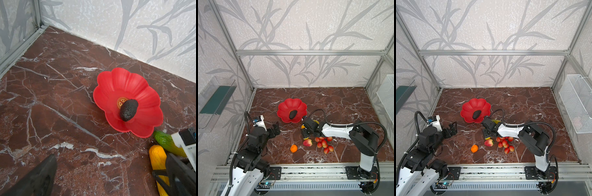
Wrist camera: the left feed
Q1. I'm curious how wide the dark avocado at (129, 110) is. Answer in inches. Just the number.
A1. 2.0

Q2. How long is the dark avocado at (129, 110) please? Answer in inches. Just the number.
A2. 2.8

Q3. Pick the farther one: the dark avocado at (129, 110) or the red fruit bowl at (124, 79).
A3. red fruit bowl

